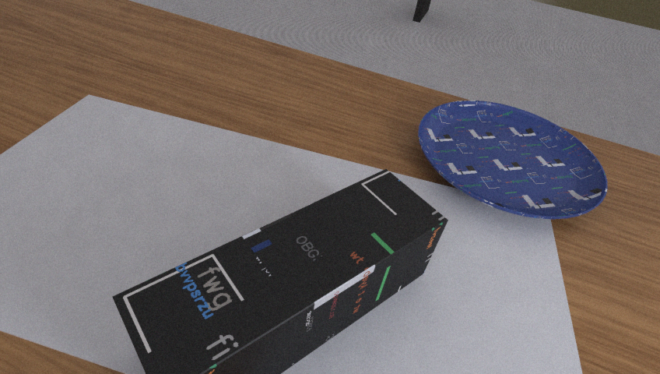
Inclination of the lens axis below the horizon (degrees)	43
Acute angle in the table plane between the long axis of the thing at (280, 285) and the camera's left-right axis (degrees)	38
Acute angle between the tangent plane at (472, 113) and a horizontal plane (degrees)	24
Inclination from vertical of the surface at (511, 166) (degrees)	90
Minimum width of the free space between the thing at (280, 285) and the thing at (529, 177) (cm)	10
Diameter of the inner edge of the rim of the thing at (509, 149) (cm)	22
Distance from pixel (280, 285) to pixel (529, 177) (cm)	36
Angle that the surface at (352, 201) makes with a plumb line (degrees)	90
